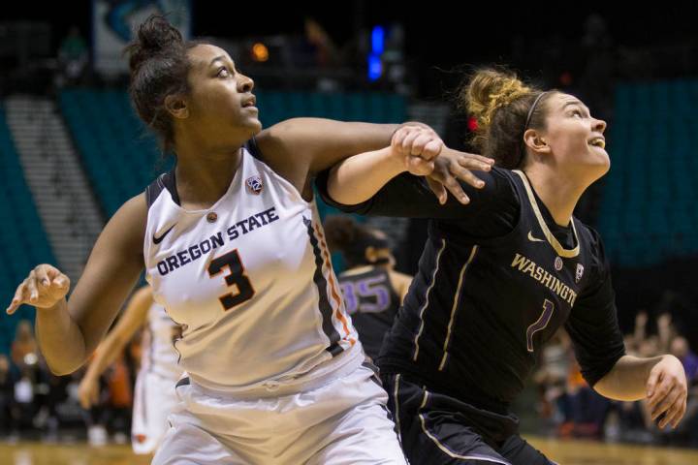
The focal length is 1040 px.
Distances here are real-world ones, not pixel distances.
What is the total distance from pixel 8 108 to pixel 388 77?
644cm

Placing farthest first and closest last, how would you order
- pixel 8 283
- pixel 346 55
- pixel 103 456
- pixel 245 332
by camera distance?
1. pixel 346 55
2. pixel 8 283
3. pixel 103 456
4. pixel 245 332

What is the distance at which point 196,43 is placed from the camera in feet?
9.70

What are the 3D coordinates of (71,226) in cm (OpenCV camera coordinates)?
(-427, -10, 1605)

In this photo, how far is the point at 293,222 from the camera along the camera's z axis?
9.22 feet

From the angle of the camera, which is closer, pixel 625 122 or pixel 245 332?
pixel 245 332

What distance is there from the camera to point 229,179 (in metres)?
2.90

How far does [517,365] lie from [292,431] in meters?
0.77

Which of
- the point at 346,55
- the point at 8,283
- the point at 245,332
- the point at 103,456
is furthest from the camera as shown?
the point at 346,55

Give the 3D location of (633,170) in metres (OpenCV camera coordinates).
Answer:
(4.17, -0.92, 15.30)

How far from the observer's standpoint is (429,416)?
3043mm

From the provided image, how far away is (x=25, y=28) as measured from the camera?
17734 millimetres

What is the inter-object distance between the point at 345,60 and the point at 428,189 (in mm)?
15863

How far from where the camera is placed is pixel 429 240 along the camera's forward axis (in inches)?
126

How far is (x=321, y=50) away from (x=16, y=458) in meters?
10.8

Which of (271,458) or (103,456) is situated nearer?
(271,458)

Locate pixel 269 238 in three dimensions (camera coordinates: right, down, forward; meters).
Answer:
(-0.21, 0.02, 2.76)

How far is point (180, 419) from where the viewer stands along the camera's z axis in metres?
2.89

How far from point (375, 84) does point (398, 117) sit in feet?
2.93

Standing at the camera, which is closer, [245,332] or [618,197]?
[245,332]

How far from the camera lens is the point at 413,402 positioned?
3.07 metres

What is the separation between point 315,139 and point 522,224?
666mm

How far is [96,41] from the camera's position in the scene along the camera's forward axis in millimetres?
17641
